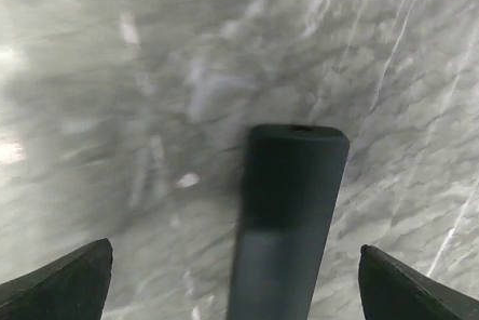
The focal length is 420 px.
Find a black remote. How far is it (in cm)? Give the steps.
Pixel: (283, 266)
Endpoints: (233, 261), (318, 271)
Size in pixels = √((318 - 233)² + (271 - 261)²) = 86 px
Physical size ≈ 4.0 cm
Distance from the camera = focal length · physical size / size in pixels = 420 · 4.0 / 86 = 19.5 cm
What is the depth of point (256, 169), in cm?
16.1
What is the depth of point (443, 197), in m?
0.202
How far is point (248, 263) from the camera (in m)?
0.180
